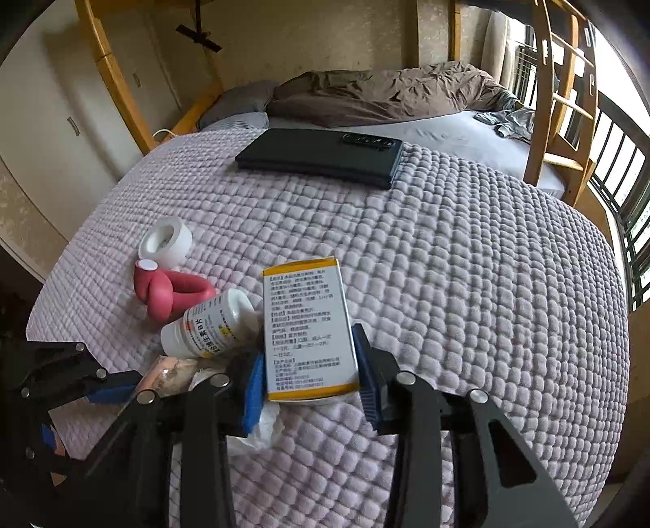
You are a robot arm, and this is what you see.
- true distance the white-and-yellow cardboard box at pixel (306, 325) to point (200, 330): 2.3 inches
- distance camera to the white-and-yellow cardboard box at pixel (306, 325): 3.7 inches
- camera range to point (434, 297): 5.2 inches
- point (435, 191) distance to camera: 7.0 inches
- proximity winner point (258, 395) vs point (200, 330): point (258, 395)
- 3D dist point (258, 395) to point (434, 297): 4.3 inches
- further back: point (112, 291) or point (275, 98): point (275, 98)
